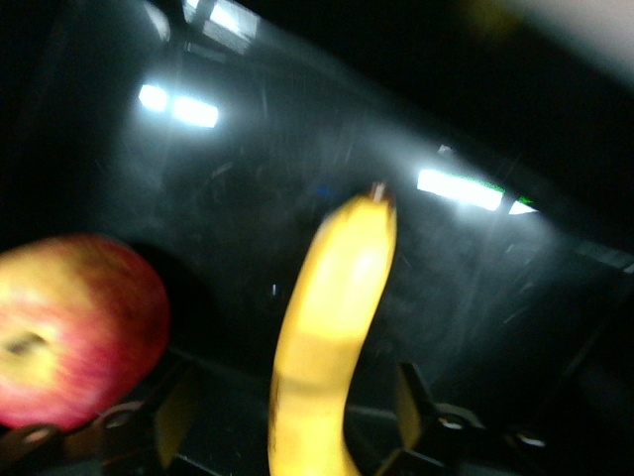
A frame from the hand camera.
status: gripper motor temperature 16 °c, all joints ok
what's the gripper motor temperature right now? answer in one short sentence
the gripper motor is at 16 °c.
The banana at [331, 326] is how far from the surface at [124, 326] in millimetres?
~76 mm
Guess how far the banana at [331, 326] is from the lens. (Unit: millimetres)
~148 mm
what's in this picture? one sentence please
a red and yellow apple and a yellow banana are in front of a shiny black surface with bright light reflections, with parts of a gripper at the bottom.
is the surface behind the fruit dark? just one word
yes
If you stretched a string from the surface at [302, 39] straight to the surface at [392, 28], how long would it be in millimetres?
~40 mm
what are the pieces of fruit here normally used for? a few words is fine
eating as a snack
